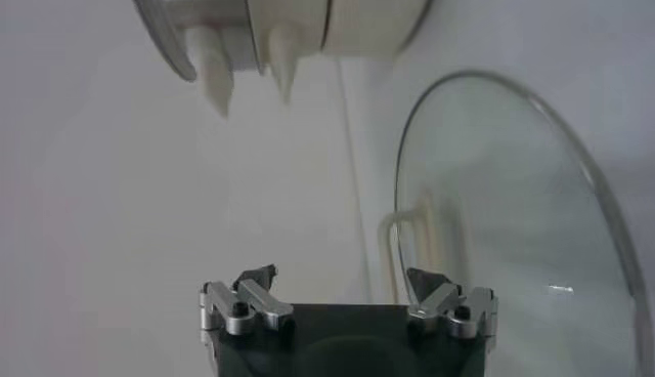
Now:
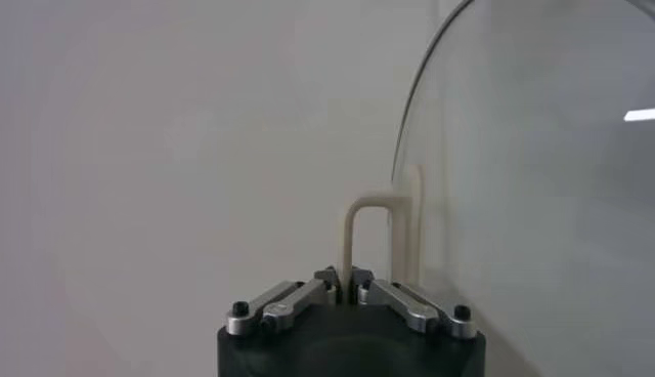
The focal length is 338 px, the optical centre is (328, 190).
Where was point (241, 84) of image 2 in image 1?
[155, 186]
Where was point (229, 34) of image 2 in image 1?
[144, 143]
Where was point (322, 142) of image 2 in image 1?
[235, 235]
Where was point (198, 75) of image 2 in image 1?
[113, 180]
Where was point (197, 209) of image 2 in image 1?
[109, 310]
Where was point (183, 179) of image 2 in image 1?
[95, 280]
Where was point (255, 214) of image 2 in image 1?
[170, 310]
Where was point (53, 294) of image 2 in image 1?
out of view
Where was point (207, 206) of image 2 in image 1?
[120, 306]
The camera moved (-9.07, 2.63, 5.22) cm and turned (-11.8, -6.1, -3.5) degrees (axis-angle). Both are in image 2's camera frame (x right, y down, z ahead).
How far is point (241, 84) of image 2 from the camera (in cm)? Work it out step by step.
Same point in image 1: (155, 186)
Lens distortion: small
Without the rotation = (155, 186) rotated by (11.8, 6.1, 3.5) degrees = (197, 108)
Shift in x = 197 - 241 = -44 px
Pixels from centre = 197 - 328 = -131 px
Depth = (focal length * move right - pixels from centre * move ahead) / shift = (338 * (-9.07) - (-131) * 5.22) / (-44) = (-3065.66 - (-683.82)) / (-44) = -2381.84 / (-44) = 54.1 cm
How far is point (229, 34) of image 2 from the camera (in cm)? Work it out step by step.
Same point in image 1: (144, 143)
Lens distortion: small
Without the rotation = (144, 143) rotated by (11.8, 6.1, 3.5) degrees = (185, 63)
Shift in x = 185 - 229 = -44 px
Pixels from centre = 185 - 328 = -143 px
Depth = (focal length * move right - pixels from centre * move ahead) / shift = (338 * (-9.07) - (-143) * 5.22) / (-44) = (-3065.66 - (-746.46)) / (-44) = -2319.2 / (-44) = 52.7 cm
